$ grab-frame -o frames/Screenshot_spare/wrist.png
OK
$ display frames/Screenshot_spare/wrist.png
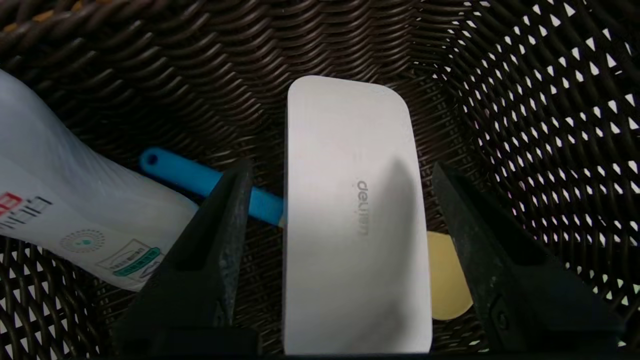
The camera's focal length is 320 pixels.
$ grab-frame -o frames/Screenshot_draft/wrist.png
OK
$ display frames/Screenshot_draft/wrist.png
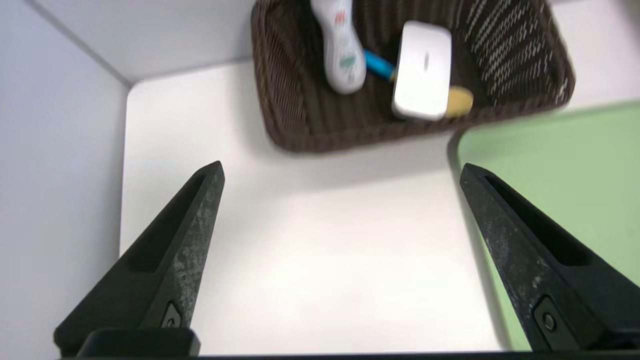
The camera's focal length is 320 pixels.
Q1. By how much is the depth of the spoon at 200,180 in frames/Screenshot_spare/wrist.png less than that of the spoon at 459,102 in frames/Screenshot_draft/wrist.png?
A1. 218 mm.

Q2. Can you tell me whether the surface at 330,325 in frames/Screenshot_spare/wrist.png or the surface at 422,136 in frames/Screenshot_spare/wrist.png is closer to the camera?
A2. The surface at 330,325 in frames/Screenshot_spare/wrist.png.

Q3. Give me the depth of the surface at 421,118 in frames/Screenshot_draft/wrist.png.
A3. 379 mm.

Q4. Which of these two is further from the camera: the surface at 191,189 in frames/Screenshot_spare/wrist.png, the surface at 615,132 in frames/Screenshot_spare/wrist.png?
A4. The surface at 191,189 in frames/Screenshot_spare/wrist.png.

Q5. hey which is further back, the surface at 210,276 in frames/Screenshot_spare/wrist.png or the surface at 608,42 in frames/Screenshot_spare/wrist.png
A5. The surface at 608,42 in frames/Screenshot_spare/wrist.png.

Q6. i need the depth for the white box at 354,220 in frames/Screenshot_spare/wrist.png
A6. 130 mm.

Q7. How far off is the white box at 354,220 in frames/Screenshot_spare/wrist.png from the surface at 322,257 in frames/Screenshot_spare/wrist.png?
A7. 20 mm.

